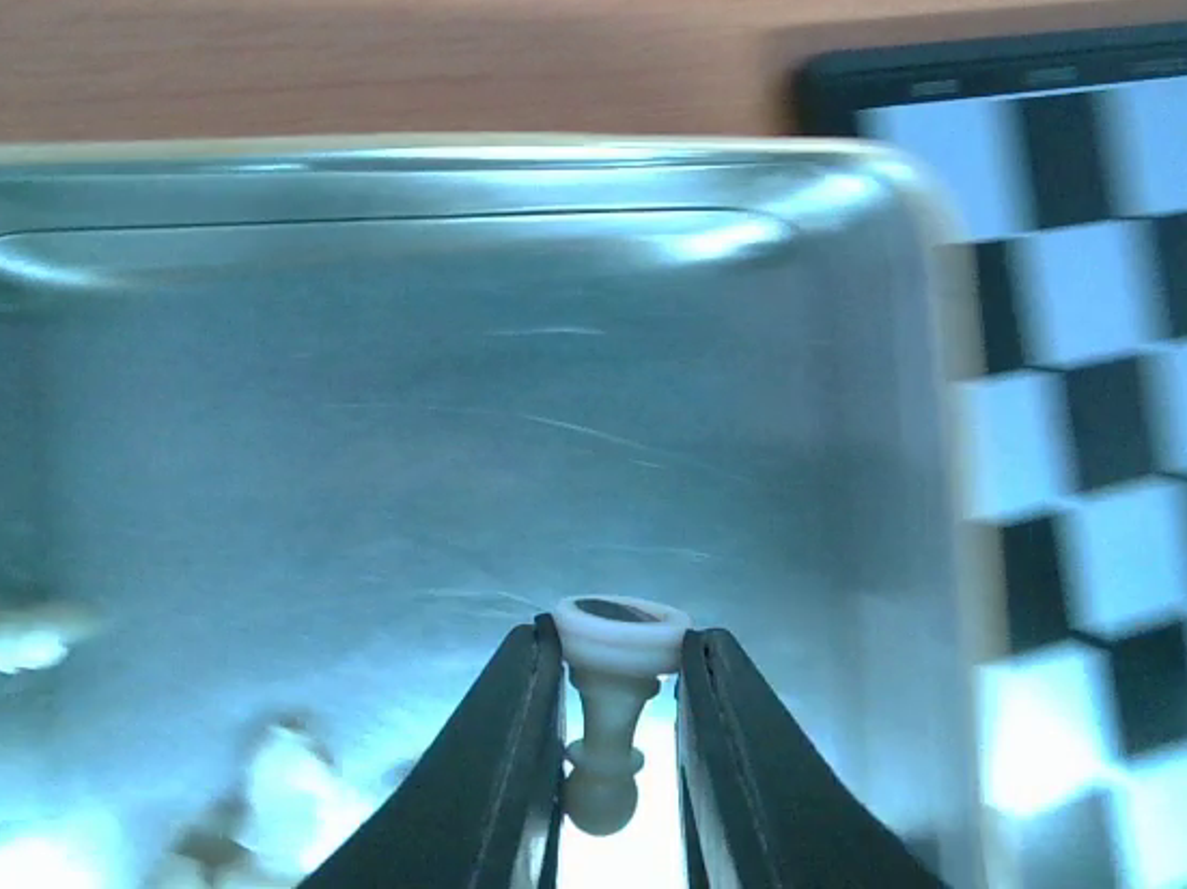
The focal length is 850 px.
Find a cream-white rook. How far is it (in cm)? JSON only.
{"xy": [621, 642], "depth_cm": 8.9}
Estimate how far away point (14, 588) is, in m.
0.16
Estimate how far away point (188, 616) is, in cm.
16.3
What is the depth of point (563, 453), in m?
0.18
